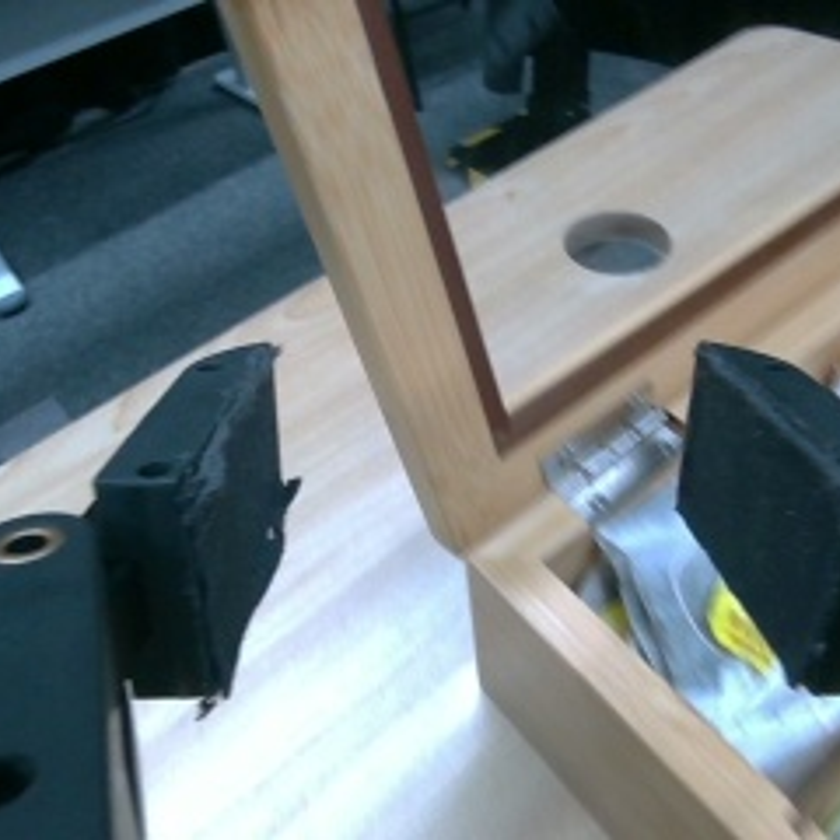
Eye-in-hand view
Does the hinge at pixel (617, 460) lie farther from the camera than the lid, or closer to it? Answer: closer
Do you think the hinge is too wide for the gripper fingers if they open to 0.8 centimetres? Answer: yep
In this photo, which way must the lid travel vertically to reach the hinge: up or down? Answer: down
